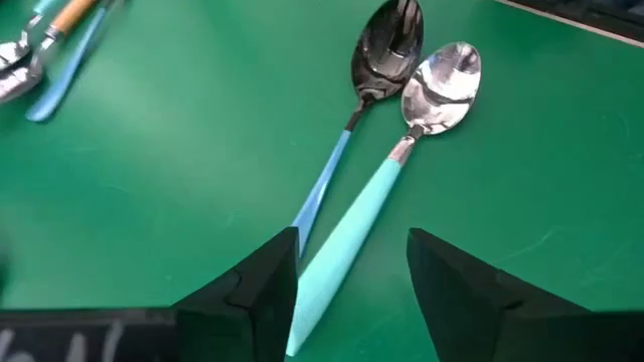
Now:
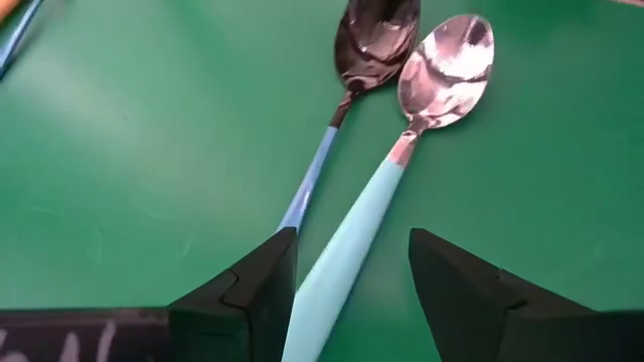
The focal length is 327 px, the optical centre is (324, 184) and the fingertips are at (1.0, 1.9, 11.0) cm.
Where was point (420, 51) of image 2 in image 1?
[418, 76]
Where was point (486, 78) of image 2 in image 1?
[470, 100]
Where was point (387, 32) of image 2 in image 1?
[394, 58]
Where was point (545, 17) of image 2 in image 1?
[529, 41]
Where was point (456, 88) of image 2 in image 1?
[445, 106]
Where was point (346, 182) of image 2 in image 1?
[356, 174]
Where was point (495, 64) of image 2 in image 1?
[482, 84]
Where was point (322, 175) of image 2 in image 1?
[337, 169]
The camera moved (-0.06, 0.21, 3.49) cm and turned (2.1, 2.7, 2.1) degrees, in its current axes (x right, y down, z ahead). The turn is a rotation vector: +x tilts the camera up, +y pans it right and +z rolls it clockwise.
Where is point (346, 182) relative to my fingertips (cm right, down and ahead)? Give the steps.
In image 1: (356, 174)
Lens distortion: small
Corrected for the turn = (356, 174) rotated by (-2.1, -2.7, -2.1) degrees = (340, 185)
Disparity in x = 340 - 346 = -6 px, too small to triangulate
Depth ~ 14.3 cm
Right of the camera = (x - centre x) * depth / focal length = (346 - 324) * 14.3 / 327 = 1.0 cm
Down from the camera = (y - centre y) * depth / focal length = (182 - 184) * 14.3 / 327 = -0.1 cm
Offset = (right, down, depth) - fingertips = (1.0, -0.1, 14.3) - (1.0, 1.9, 11.0) = (0.0, -2.0, 3.3) cm
Between the fingers? no
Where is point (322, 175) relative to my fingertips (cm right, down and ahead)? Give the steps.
In image 1: (337, 169)
Lens distortion: small
Corrected for the turn = (337, 169) rotated by (-2.1, -2.7, -2.1) degrees = (321, 181)
Disparity in y = 181 - 175 = 6 px, too small to triangulate
Depth ~ 14.7 cm
Right of the camera = (x - centre x) * depth / focal length = (322 - 324) * 14.7 / 327 = -0.1 cm
Down from the camera = (y - centre y) * depth / focal length = (175 - 184) * 14.7 / 327 = -0.4 cm
Offset = (right, down, depth) - fingertips = (-0.1, -0.4, 14.7) - (1.0, 1.9, 11.0) = (-1.1, -2.3, 3.7) cm
Between the fingers? no
